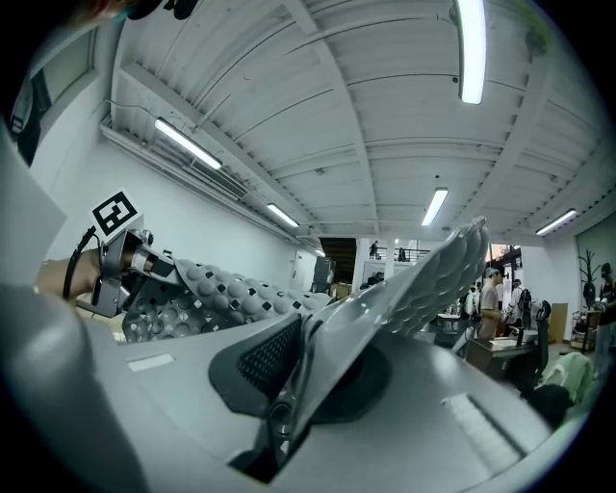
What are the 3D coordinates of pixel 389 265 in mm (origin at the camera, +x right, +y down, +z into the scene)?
(2020, 540, 3309)

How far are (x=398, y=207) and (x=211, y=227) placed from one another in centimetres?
400.0

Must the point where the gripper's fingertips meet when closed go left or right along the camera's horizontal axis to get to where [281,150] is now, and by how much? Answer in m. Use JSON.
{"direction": "left", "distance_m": 0.359}

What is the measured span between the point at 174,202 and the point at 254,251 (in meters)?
2.380

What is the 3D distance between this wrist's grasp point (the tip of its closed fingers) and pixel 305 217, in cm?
348.5

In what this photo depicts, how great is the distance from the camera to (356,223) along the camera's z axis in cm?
362.4

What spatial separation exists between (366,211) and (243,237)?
10.223ft

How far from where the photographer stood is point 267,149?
5.962 feet

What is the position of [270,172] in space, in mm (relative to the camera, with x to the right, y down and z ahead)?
(-634, -1217, 2320)

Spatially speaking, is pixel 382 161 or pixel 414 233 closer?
pixel 382 161

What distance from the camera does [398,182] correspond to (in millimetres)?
1898

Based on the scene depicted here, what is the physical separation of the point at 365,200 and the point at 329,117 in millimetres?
1685

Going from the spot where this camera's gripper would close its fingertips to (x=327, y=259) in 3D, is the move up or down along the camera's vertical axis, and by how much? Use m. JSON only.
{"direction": "down", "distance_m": 0.436}

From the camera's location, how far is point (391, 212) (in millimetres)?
2743

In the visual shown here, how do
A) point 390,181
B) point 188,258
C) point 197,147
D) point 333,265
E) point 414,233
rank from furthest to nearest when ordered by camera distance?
point 333,265 → point 414,233 → point 188,258 → point 390,181 → point 197,147

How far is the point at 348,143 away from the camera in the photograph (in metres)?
1.515

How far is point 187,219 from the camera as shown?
8.109 ft

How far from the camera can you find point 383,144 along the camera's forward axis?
4.539 feet

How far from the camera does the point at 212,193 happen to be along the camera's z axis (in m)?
2.484

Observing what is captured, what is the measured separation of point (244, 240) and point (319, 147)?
302.2 centimetres

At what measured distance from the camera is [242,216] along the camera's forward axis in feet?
11.762

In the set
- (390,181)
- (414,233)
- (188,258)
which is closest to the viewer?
(390,181)

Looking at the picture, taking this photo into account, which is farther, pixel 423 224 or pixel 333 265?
pixel 333 265

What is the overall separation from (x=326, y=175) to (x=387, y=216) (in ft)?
5.562

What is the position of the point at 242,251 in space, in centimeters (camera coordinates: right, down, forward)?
(-176.7, 22.3, 371.2)

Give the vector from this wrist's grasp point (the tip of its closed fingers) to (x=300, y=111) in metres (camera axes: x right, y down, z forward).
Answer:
(-0.066, -1.438, 1.103)

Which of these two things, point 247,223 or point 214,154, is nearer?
point 214,154
